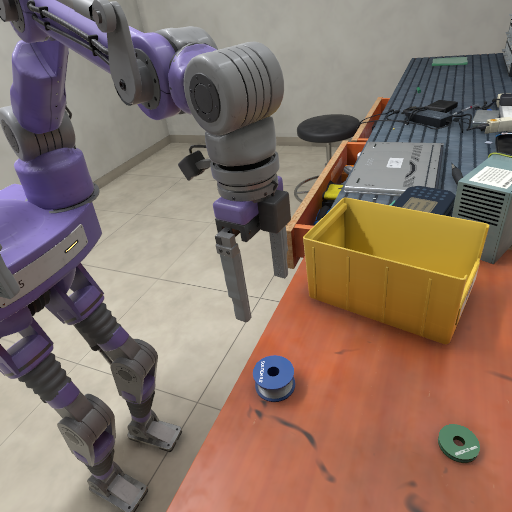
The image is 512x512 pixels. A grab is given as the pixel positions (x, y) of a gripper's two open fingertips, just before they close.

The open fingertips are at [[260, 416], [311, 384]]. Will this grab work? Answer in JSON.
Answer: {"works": false, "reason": "slips"}

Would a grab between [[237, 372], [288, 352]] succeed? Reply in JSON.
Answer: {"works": false, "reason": "slips"}

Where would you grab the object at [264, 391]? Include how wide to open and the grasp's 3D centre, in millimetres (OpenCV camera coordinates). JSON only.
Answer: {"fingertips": [[247, 385], [302, 377]], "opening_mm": 77, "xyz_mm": [26, 173, 548]}

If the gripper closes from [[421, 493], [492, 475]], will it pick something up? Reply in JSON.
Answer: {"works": false, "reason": "misses"}

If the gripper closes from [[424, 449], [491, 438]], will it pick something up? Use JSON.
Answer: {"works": true}

